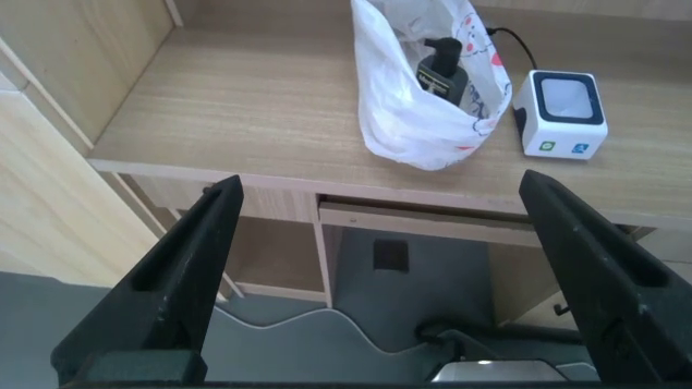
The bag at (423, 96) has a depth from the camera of 40.2 cm.
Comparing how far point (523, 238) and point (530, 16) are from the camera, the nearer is point (523, 238).
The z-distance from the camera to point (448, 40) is 43.8 cm.
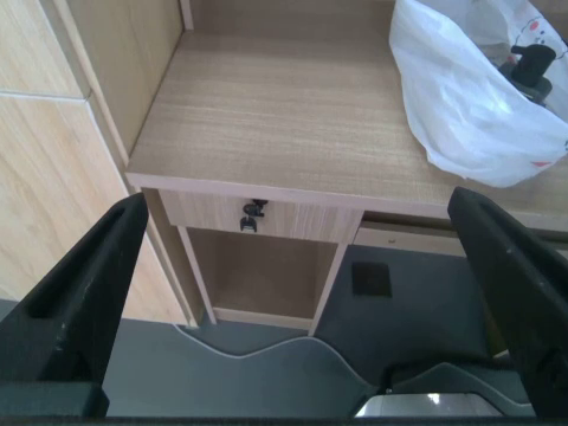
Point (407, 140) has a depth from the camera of 55.3 cm.
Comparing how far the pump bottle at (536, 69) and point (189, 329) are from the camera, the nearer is the pump bottle at (536, 69).
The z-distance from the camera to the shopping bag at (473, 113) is 45.4 cm.
